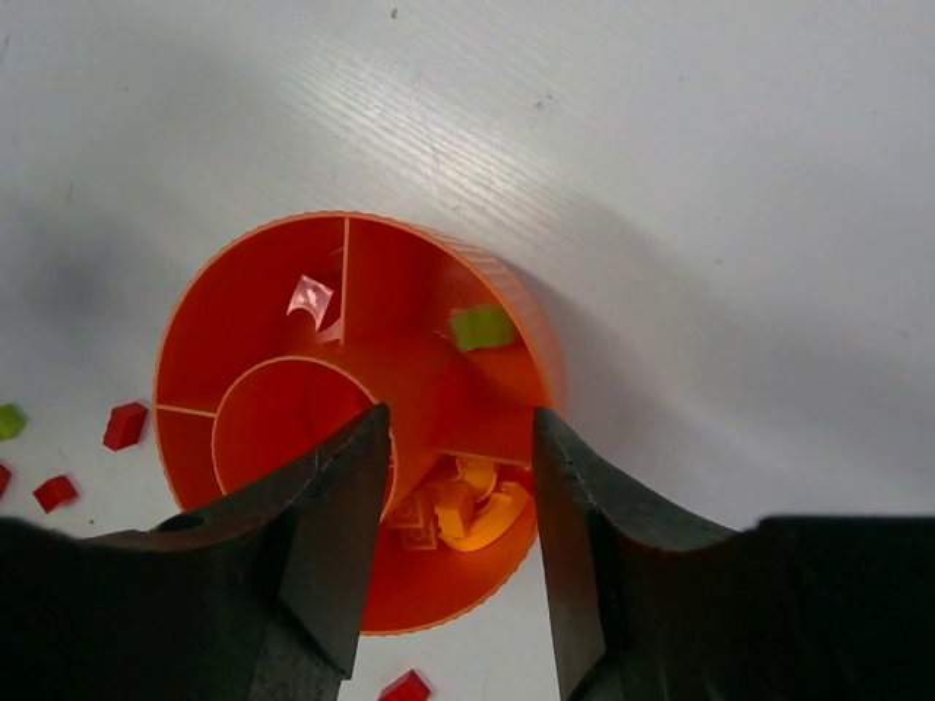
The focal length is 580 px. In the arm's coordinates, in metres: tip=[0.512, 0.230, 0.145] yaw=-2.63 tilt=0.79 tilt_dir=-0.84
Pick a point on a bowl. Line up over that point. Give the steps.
Bowl: pixel (241, 314)
Where the gripper would land: (517, 367)
Offset right in the image ~ -0.104 m
Offset up in the image ~ 0.024 m
Image right, in the arm's axes = (cos(yaw), sin(yaw)) = (cos(-2.63), sin(-2.63)) = (-0.872, -0.490)
Image up, in the arm's axes = (-sin(yaw), cos(yaw)) = (0.490, -0.872)
Move = offset right * image right + offset up * image up = -0.104 * (-0.872, -0.490) + 0.024 * (0.490, -0.872) = (0.102, 0.030) m
Goal = tip + move = (0.512, 0.230) + (0.102, 0.030) = (0.614, 0.260) m
Distance to move = sqrt(0.102**2 + 0.030**2) = 0.106 m
Lined up before moving (within 0.02 m)? 0.106 >= 0.02, so no
